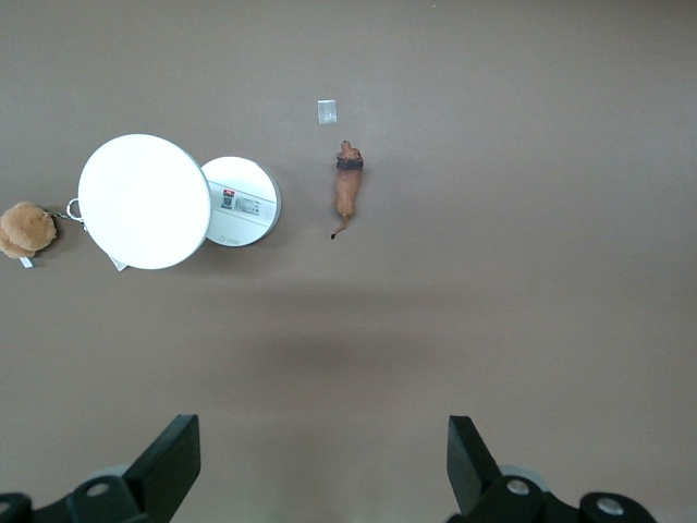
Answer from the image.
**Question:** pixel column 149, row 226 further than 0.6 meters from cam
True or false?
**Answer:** False

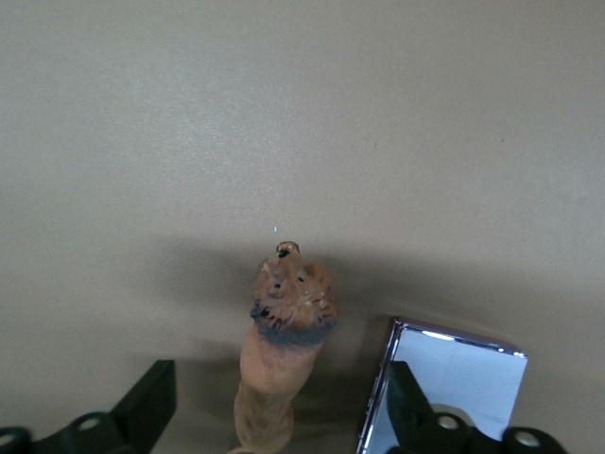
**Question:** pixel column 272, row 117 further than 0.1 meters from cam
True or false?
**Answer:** True

